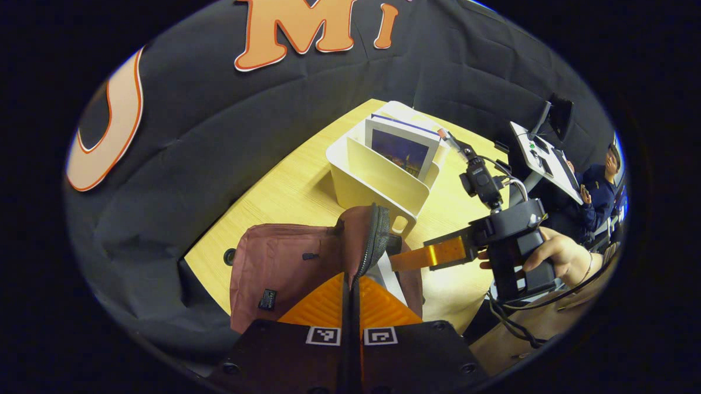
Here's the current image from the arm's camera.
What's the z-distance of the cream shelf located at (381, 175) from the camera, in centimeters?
Maybe 46.3 cm.
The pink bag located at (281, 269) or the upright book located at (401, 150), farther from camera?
the upright book
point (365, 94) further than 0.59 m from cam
yes
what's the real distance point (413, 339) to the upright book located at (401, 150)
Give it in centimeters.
Just about 40.8 cm.
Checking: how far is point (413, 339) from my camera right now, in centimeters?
I'd say 5.4 cm.
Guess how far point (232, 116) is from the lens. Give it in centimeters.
About 31.5 cm.
